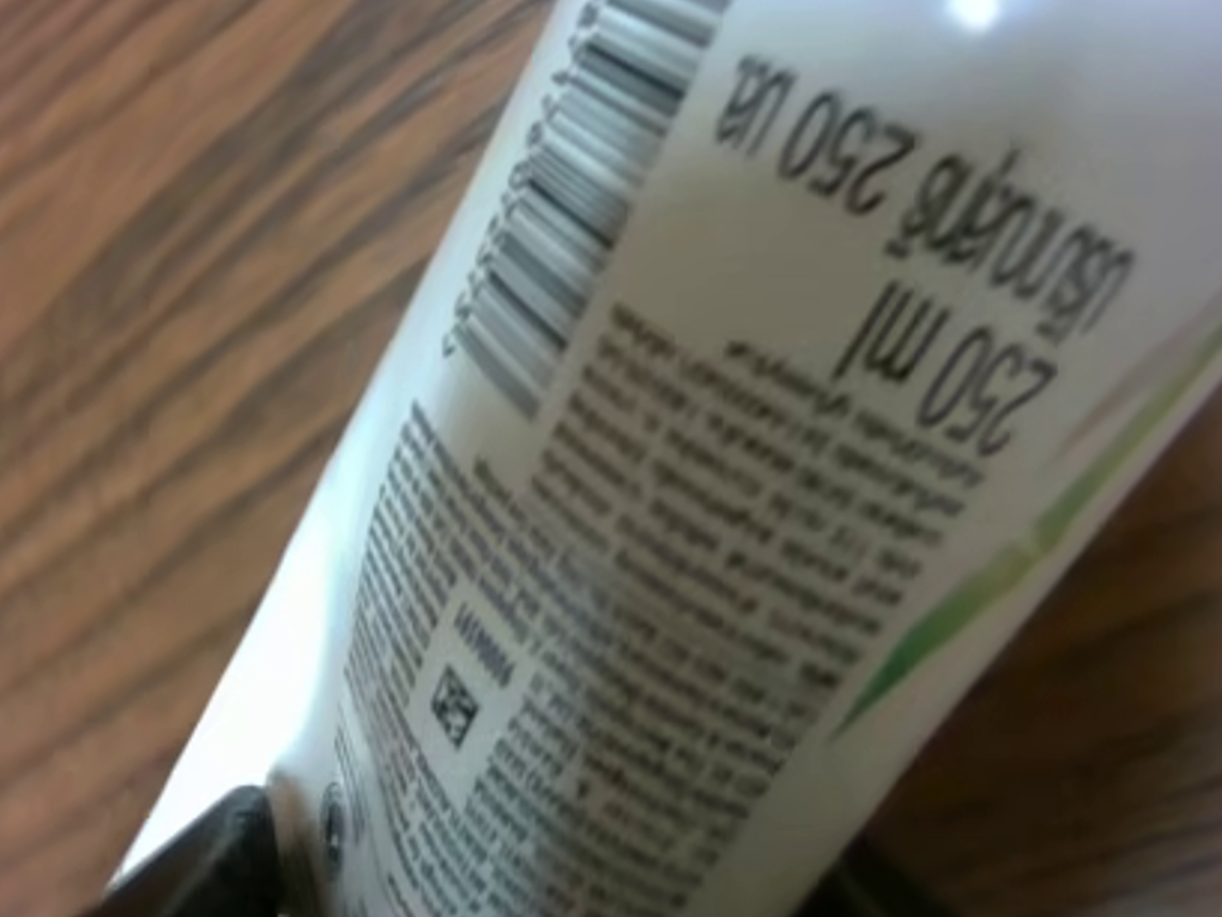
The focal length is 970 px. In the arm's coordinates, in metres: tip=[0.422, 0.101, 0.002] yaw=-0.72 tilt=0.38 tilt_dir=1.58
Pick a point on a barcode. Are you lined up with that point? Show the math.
Barcode: pixel (655, 13)
Going straight down, the gripper lands at: (521, 847)
Error right in the picture ≈ 0.014 m
Error up in the picture ≈ 0.069 m
Picture right, in the arm's axes = (cos(yaw), sin(yaw)) = (cos(-0.72), sin(-0.72)) = (0.752, -0.659)
Picture up, in the arm's axes = (-sin(yaw), cos(yaw)) = (0.659, 0.752)
Move = error right * picture right + error up * picture up = 0.014 * (0.752, -0.659) + 0.069 * (0.659, 0.752) = (0.056, 0.043) m
Target = tip + move = (0.422, 0.101) + (0.056, 0.043) = (0.478, 0.144) m
Distance to move = sqrt(0.056^2 + 0.043^2) = 0.071 m
Lined up (within 0.02 m)? 0.071 >= 0.02, so no
